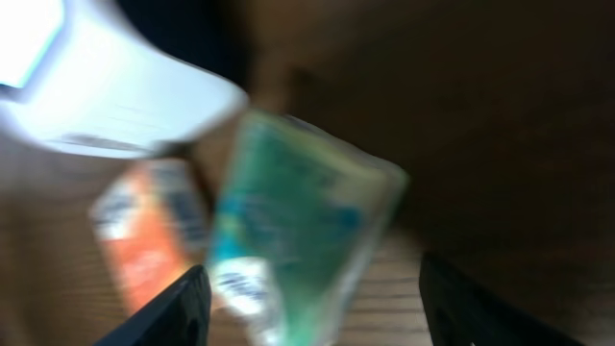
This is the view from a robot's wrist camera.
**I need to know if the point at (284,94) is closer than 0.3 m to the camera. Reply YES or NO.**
YES

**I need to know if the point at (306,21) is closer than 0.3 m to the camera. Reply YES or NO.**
YES

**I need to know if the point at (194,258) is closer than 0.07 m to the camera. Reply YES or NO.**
NO

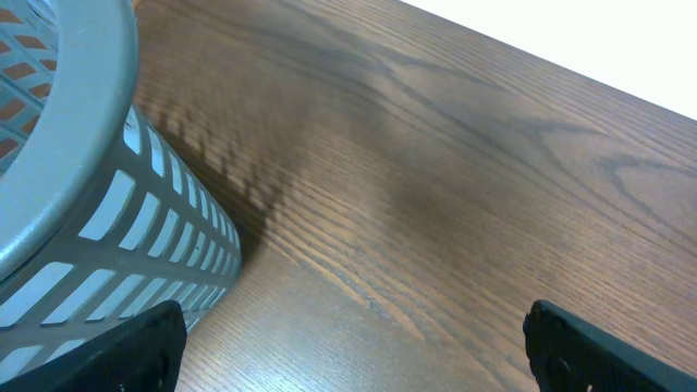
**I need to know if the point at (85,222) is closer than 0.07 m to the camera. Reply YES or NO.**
NO

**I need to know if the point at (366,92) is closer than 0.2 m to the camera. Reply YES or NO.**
NO

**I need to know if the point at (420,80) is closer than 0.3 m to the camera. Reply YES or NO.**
NO

